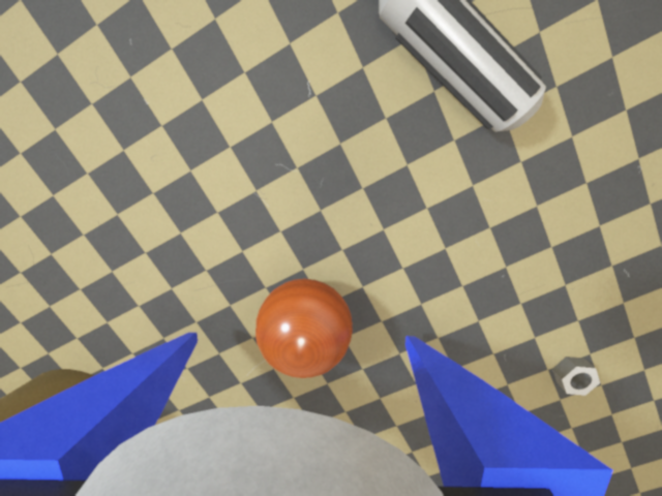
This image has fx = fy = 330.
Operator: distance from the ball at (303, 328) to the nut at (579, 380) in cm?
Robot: 11.9 cm
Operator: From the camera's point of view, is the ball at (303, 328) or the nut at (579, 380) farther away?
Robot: the nut
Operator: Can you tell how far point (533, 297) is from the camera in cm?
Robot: 12.6 cm
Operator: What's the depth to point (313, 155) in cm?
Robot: 11.3 cm
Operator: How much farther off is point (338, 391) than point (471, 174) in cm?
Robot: 3.0 cm
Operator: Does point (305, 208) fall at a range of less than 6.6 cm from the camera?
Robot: no
